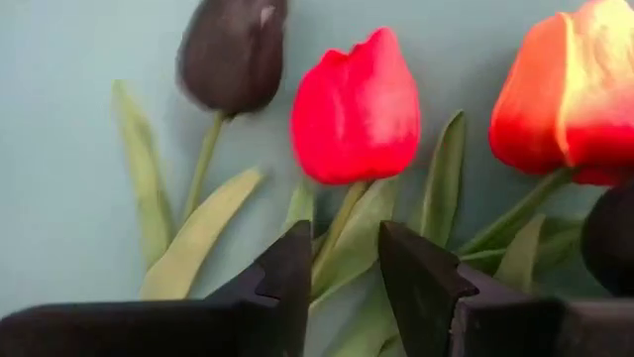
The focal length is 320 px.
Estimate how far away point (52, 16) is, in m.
0.169
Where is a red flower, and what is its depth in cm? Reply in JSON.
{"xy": [356, 109], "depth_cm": 8.8}
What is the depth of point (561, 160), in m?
0.070
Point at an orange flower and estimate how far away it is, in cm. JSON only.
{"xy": [565, 94], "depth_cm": 6.6}
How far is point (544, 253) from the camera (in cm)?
9.0
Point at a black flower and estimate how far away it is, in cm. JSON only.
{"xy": [231, 50], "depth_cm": 9.9}
